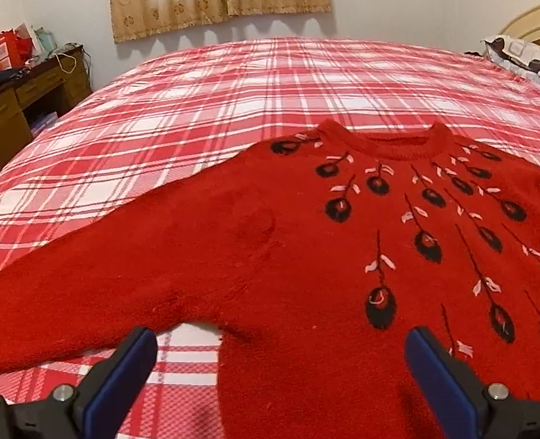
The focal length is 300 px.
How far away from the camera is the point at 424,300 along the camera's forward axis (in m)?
0.157

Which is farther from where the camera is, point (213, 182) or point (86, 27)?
point (86, 27)

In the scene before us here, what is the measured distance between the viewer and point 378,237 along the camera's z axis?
0.201 metres

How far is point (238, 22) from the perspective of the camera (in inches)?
65.73

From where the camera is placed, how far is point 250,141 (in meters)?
0.330

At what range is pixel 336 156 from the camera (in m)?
0.290

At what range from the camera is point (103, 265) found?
0.665 feet

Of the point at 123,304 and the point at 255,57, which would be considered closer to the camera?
the point at 123,304

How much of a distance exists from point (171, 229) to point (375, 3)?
6.928 ft

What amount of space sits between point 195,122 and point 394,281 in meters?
0.341

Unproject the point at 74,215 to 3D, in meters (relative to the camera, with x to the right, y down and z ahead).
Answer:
(-0.208, -0.008, 0.266)

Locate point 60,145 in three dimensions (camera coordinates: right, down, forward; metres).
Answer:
(-0.360, -0.134, 0.409)

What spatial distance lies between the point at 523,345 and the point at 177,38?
2.234 m

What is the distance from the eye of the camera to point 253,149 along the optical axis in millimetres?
296

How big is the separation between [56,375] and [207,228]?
157 mm

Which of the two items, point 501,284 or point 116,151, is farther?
point 116,151

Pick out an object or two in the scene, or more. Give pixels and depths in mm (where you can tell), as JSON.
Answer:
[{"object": "plaid bed", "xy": [238, 86], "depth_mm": 515}, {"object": "red sweater", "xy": [312, 280], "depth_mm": 176}, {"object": "wooden desk", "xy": [10, 105]}]

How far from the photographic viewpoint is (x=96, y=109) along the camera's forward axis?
0.536 meters
